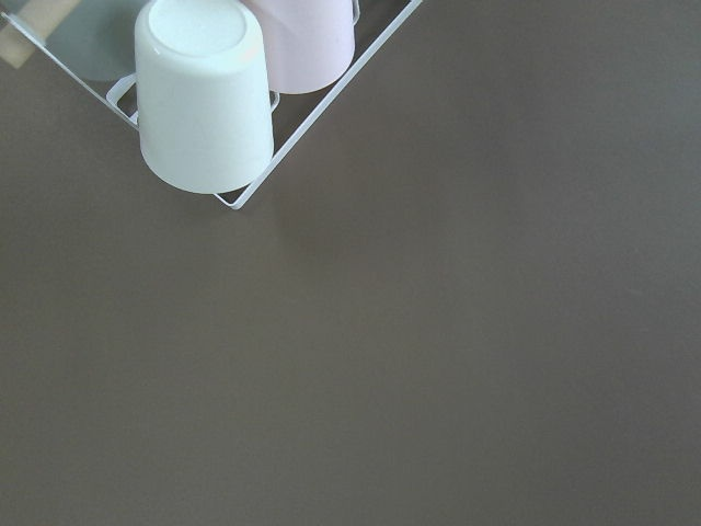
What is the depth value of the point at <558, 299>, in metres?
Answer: Around 0.331 metres
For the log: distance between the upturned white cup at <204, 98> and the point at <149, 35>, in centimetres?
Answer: Around 3.1 centimetres
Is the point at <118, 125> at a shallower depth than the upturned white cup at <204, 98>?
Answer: No
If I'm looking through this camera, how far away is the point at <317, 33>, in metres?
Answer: Around 0.242 metres
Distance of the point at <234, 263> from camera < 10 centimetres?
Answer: No
